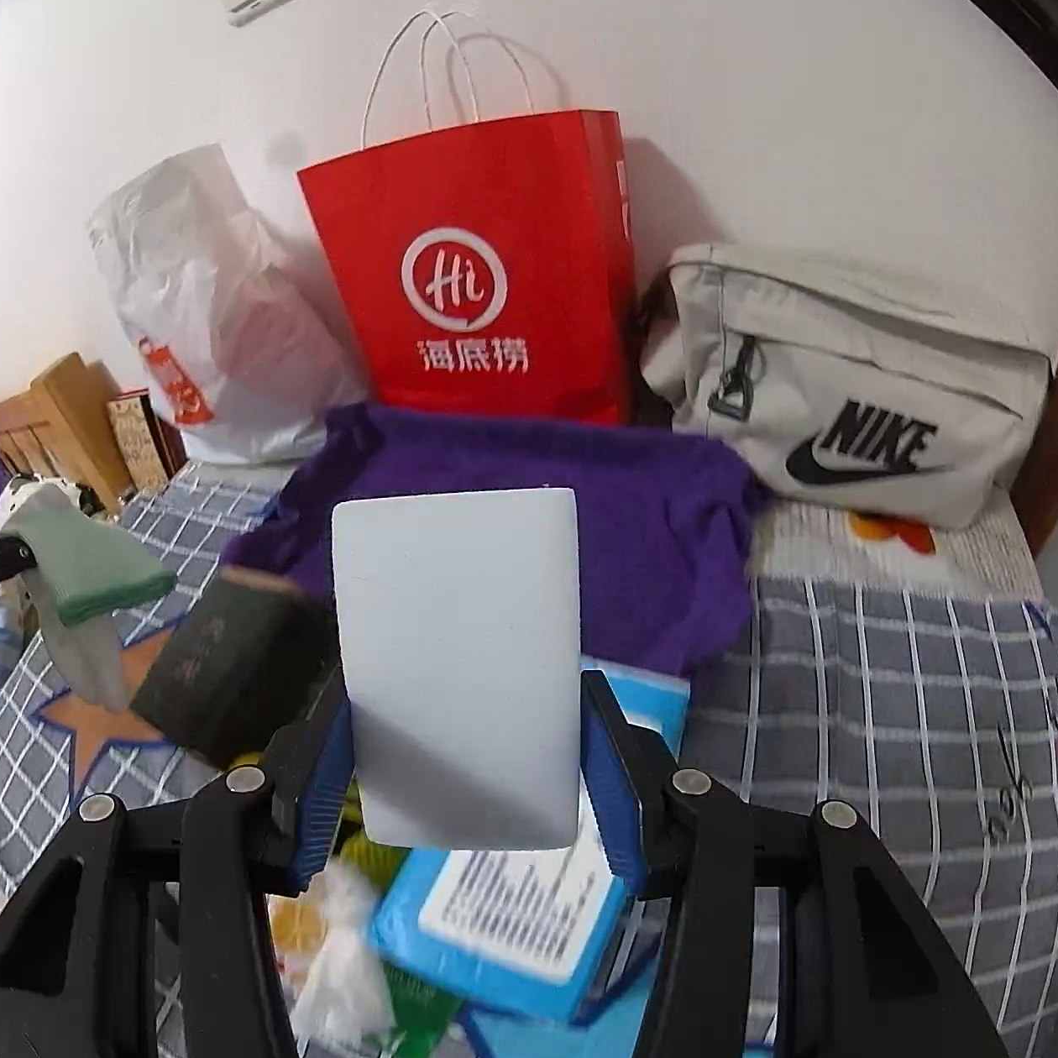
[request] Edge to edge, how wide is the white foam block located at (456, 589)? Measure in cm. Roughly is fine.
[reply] 5 centimeters
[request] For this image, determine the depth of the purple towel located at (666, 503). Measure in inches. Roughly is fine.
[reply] 14 inches
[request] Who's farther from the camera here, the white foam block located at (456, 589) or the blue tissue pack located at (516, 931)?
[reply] The blue tissue pack
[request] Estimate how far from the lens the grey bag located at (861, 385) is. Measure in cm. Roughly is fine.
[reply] 26 centimeters
